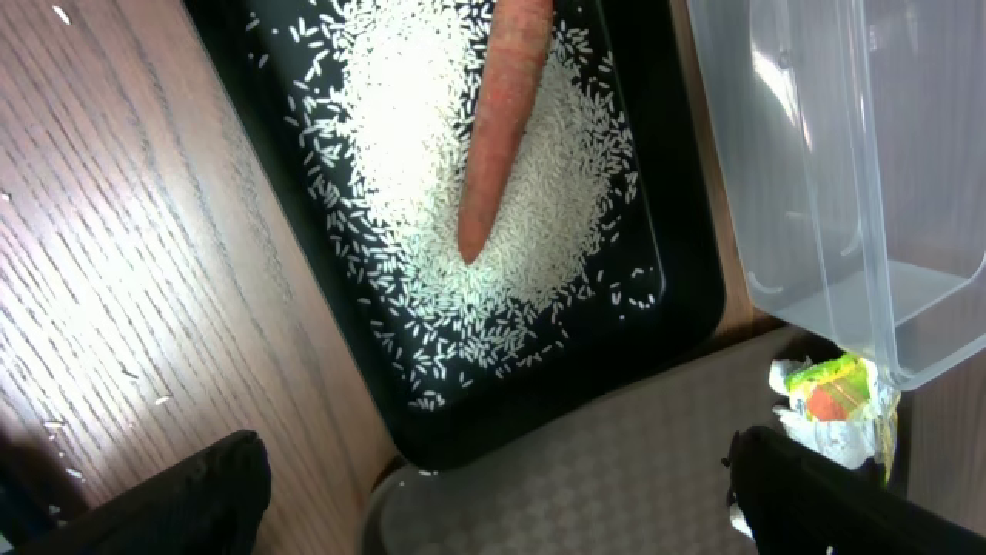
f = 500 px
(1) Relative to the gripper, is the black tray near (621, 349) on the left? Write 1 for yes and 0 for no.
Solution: 0
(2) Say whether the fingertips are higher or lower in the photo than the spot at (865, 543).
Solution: higher
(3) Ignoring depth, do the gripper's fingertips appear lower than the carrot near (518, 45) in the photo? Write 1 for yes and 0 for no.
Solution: 1
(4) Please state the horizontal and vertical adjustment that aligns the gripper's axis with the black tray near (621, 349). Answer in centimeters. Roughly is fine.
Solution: 7 cm to the right and 9 cm down
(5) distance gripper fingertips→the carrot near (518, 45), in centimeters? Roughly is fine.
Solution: approx. 18 cm
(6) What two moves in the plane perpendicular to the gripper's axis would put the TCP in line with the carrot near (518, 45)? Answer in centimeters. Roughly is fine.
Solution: 1 cm to the right and 7 cm up
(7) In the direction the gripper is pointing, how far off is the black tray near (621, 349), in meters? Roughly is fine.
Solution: approx. 0.17 m
